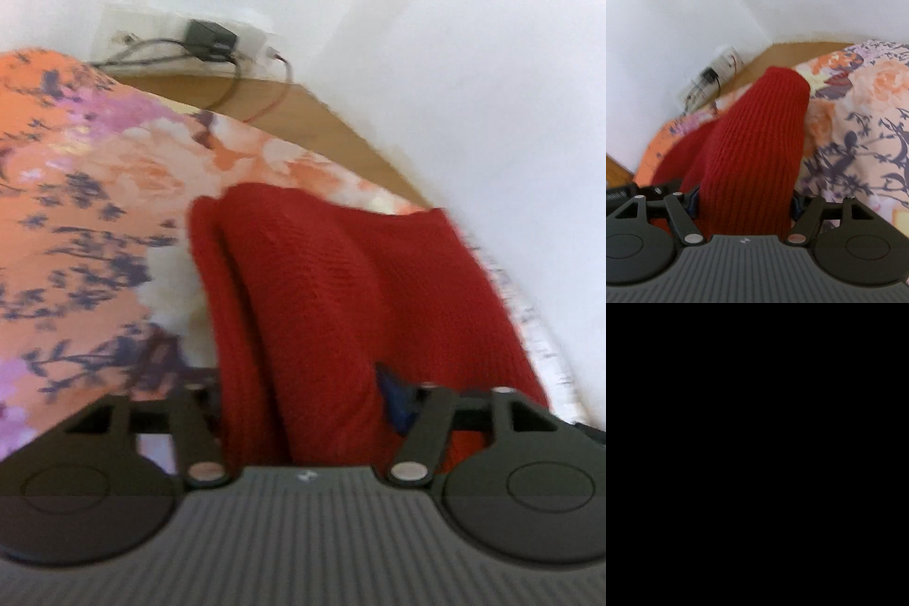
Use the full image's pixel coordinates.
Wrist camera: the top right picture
Q: Estimate how far from the lens the wall socket @ x=709, y=75 is. Tell me briefly.
A: From where the picture was taken, the wall socket @ x=709, y=75 is about 48.2 cm away.
Q: How far is the wall socket @ x=709, y=75 from the spot at pixel x=817, y=203? Tell me briefly.
A: The 3D distance between the wall socket @ x=709, y=75 and the spot at pixel x=817, y=203 comes to 50.3 cm.
Q: Say the depth of the spot at pixel x=697, y=65. Tell me briefly.
A: The z-distance from the camera to the spot at pixel x=697, y=65 is 52.1 cm.
